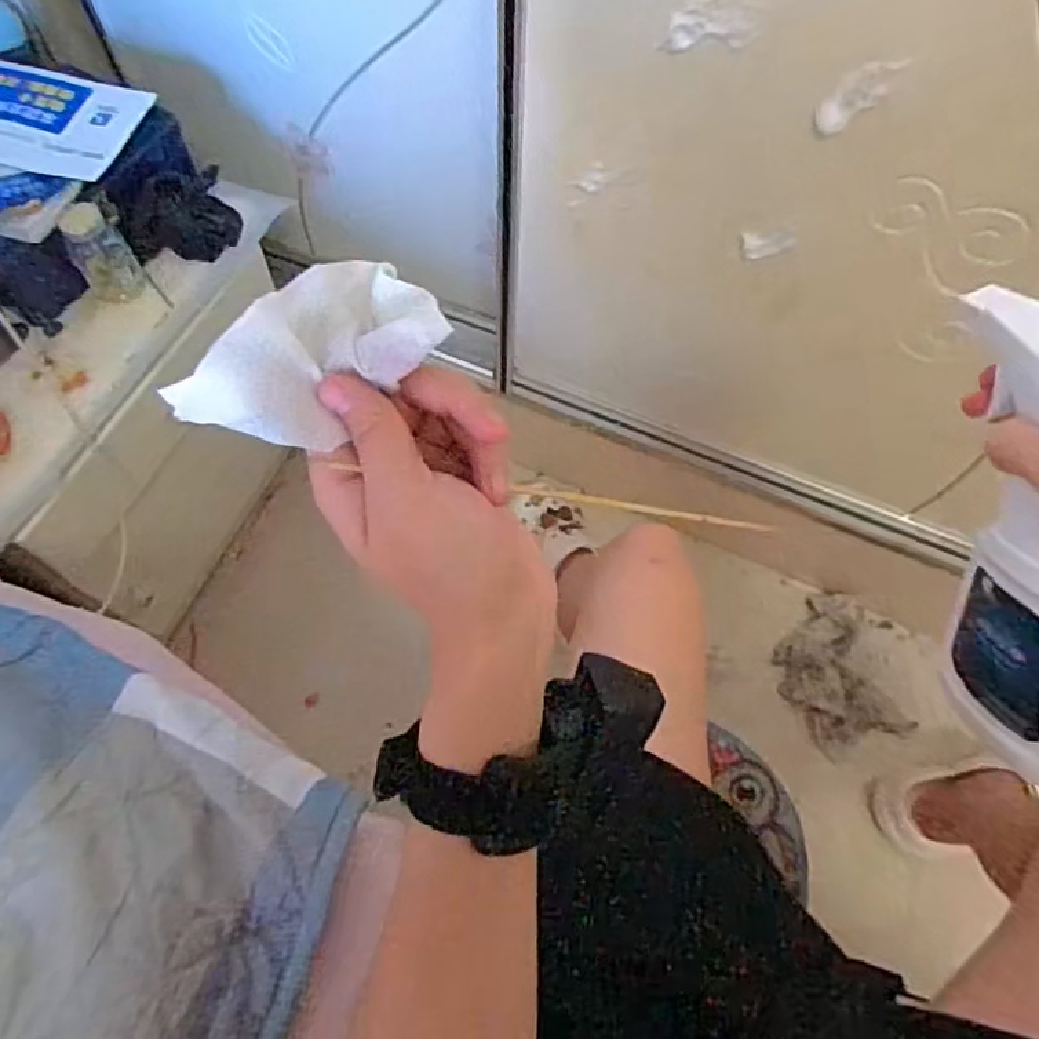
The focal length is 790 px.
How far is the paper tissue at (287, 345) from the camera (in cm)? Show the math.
Opposite edges: (224, 428), (393, 267)
Actual span ≈ 8.1 cm
Span in the image = √((393 − 224)² + (428 − 267)²) = 233 px
Distance = focal length × actual span / span in the image = 790 × 8.1 / 233 = 27.5 cm
